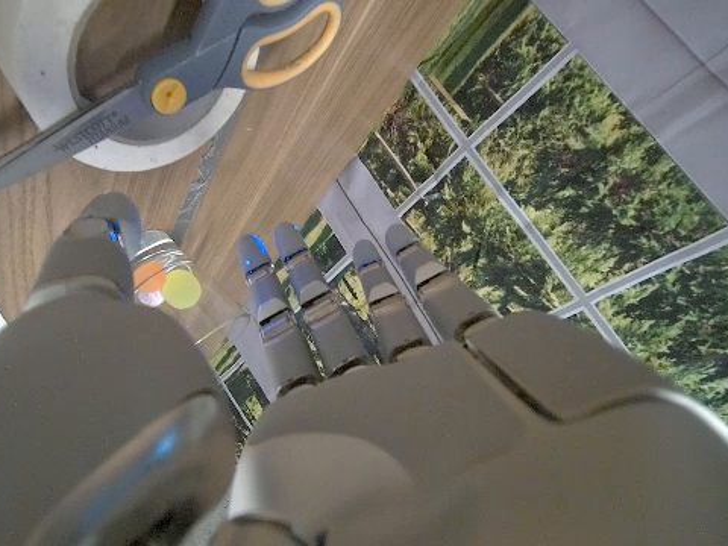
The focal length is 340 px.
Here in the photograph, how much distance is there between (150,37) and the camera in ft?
0.514

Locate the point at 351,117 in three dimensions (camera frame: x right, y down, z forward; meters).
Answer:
(-0.018, -0.165, 0.397)

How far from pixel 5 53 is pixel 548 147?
0.420 metres

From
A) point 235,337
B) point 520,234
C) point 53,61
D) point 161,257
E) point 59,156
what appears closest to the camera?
point 53,61

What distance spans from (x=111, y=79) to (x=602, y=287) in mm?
447

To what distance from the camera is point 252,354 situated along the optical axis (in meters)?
0.722

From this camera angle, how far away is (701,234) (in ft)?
1.135

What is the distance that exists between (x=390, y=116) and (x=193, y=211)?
289 mm

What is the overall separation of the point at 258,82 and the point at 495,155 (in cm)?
30.1

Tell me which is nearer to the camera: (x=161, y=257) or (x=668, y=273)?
(x=161, y=257)

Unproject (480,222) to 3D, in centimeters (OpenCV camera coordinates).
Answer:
(13.3, -5.5, 43.0)

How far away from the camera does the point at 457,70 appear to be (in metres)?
0.409

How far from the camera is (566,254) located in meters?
0.396

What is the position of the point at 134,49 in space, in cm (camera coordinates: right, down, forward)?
(-11.4, -10.2, 15.4)

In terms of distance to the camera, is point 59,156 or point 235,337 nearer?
point 59,156

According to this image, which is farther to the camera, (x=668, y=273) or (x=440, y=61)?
(x=440, y=61)

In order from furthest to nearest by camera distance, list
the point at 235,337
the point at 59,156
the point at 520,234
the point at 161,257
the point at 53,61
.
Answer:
1. the point at 235,337
2. the point at 520,234
3. the point at 161,257
4. the point at 59,156
5. the point at 53,61

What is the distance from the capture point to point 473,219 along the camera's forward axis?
1.421 feet

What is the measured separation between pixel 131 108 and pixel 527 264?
0.401 meters

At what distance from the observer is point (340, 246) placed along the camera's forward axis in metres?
0.540

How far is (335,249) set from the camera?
547mm

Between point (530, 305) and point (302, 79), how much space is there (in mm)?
334

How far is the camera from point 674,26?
0.327m
